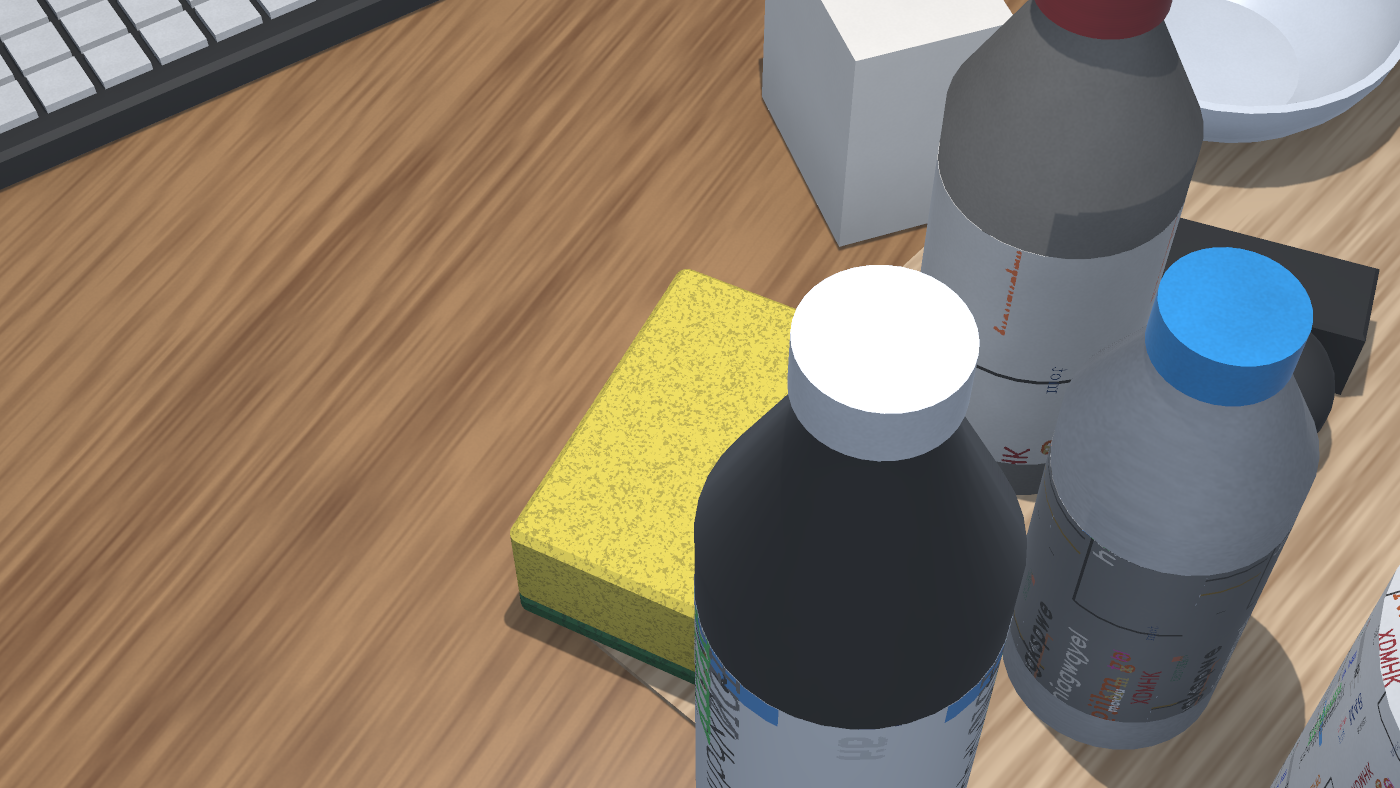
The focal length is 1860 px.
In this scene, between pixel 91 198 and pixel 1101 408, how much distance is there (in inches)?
13.17

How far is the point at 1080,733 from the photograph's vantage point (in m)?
0.459

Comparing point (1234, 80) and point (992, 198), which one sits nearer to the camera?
point (992, 198)

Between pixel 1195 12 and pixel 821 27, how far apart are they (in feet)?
0.532

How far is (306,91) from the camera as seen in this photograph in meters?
0.601

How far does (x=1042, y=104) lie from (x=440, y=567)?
0.201 meters

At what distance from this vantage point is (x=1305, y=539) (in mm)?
497

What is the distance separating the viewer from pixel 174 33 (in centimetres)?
59.2

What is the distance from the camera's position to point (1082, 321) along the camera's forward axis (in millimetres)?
445

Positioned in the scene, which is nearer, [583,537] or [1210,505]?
[1210,505]

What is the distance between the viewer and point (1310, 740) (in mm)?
378

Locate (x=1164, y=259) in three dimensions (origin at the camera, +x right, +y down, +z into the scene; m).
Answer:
(0.112, -0.032, 0.447)

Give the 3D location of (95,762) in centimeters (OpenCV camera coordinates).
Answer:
(-15.0, 9.1, 46.2)

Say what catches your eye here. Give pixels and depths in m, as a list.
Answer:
- block [868, 99]: 0.511 m

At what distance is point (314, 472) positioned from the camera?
51.3cm

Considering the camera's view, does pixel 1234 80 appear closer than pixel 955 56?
No

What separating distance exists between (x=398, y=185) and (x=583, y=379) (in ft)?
0.315

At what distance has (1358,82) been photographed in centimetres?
54.5
